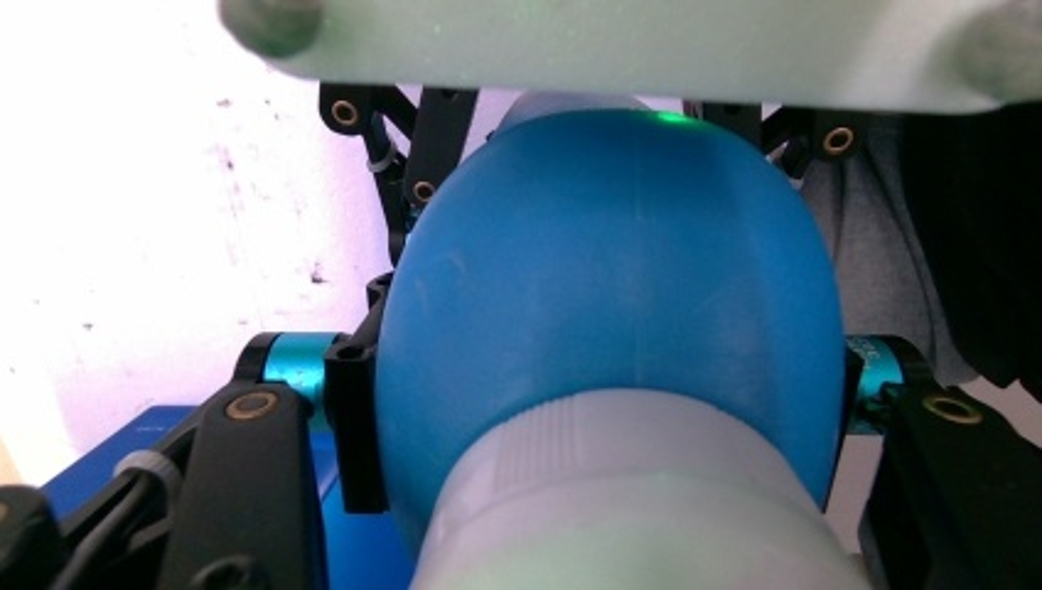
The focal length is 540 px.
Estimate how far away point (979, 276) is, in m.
0.32
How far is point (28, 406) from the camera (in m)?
0.35
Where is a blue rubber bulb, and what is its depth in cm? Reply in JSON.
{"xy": [618, 264], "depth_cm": 7.4}
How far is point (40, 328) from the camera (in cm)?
32.8
